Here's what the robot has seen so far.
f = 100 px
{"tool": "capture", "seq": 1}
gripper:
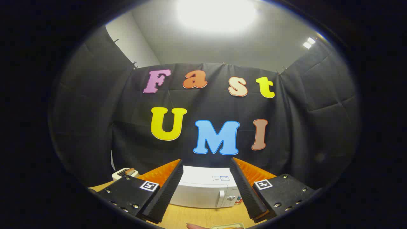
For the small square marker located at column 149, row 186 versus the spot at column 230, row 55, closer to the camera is the small square marker located at column 149, row 186.
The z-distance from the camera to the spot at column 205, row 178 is 17.3 in.
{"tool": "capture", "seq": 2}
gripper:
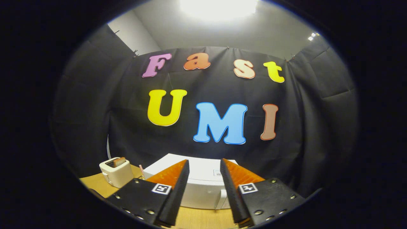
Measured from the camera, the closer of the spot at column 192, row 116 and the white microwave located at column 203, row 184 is the white microwave located at column 203, row 184.
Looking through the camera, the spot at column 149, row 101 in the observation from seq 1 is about 30.7 in away.
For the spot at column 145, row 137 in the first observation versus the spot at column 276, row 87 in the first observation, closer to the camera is the spot at column 145, row 137 in the first observation.
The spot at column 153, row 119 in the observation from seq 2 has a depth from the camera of 25.0 in.
